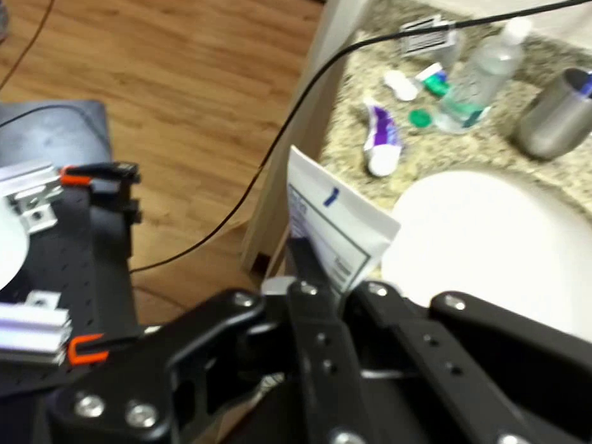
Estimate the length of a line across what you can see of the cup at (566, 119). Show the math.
Physical size ≈ 8.8 cm
Edge pixels: (540, 93), (585, 138)
Size in the image = √((585 − 540)² + (138 − 93)²) = 64 px
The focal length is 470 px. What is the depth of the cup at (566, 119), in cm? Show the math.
Depth = focal length × physical size / size in the image = 470 × 8.8 / 64 = 64.6 cm
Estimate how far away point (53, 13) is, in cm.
228.0
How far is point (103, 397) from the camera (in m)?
0.087
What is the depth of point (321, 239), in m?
0.150
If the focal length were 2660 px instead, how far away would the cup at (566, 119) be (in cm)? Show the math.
Depth = focal length × physical size / size in the image = 2660 × 8.8 / 64 = 365.8 cm
